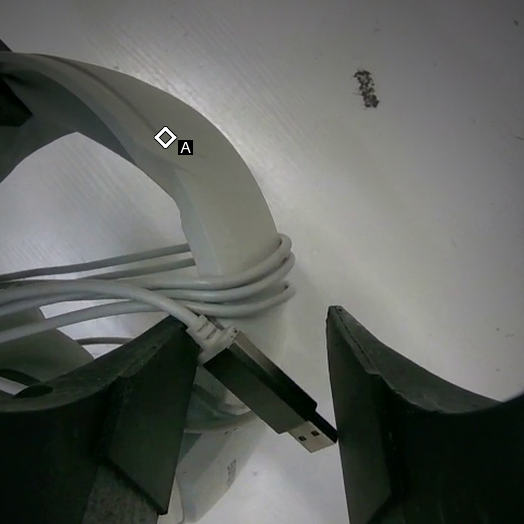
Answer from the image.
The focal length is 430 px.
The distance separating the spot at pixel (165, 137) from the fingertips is 7 centimetres.
